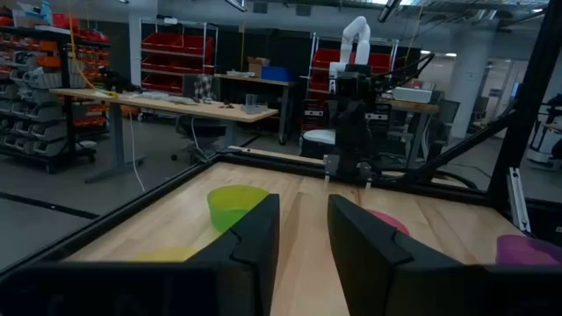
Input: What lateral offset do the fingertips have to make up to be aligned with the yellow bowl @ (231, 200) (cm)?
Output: Approximately 10.9 cm left.
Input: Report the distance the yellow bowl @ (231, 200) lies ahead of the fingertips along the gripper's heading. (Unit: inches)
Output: Roughly 15.0 in.
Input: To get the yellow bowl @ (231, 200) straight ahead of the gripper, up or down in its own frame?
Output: Move the gripper down.
